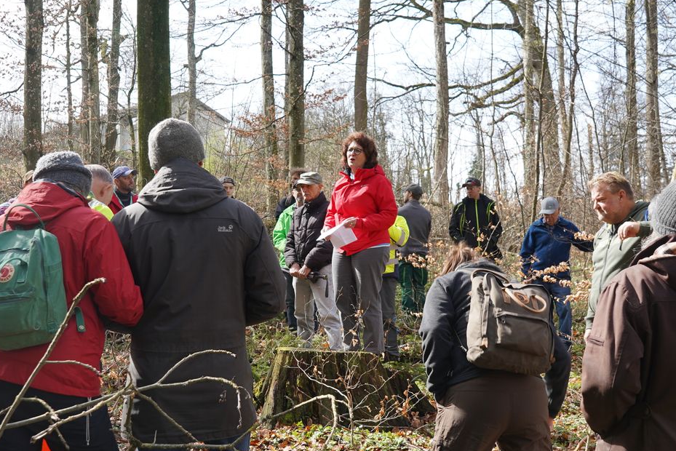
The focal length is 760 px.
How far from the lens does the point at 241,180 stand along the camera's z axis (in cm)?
1665

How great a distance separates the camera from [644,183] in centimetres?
2005

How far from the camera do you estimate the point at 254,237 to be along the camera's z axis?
3601 millimetres

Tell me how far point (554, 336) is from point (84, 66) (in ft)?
47.2

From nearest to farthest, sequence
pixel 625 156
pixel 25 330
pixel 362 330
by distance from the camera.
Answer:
1. pixel 25 330
2. pixel 362 330
3. pixel 625 156

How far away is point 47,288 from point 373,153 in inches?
178

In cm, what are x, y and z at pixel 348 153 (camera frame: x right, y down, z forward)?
(9, -68, 715)

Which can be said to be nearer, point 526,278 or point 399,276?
point 526,278

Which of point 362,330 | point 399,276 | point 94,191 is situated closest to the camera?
point 94,191

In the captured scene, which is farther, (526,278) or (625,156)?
(625,156)

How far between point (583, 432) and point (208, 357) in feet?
13.5

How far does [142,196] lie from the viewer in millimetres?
3548

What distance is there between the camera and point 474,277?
11.8 feet

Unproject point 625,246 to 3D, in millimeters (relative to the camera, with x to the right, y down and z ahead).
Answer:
(1830, 133, 4923)

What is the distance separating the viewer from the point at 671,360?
2.59 m

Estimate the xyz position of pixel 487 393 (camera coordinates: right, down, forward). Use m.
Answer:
(0.67, 0.76, 3.45)

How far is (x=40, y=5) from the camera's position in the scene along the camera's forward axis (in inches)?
424

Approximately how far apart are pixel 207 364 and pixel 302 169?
6.63m

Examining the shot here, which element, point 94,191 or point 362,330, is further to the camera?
point 362,330

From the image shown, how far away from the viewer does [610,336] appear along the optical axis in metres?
2.63

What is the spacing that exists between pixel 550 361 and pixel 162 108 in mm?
3787

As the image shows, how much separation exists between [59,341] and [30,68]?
861 cm

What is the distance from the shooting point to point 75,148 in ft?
55.8
